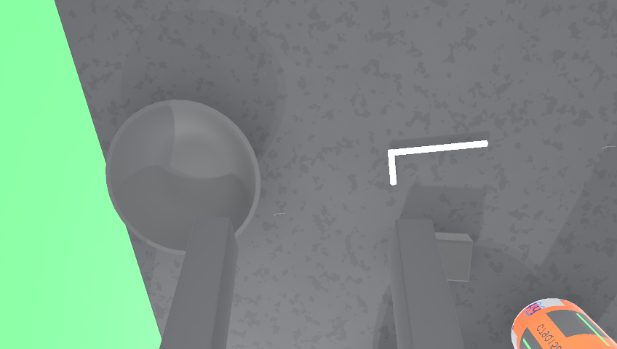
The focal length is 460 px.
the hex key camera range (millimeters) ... 302
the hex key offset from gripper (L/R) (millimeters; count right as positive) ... 75
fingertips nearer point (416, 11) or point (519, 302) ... point (416, 11)
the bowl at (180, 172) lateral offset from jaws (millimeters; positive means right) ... -93
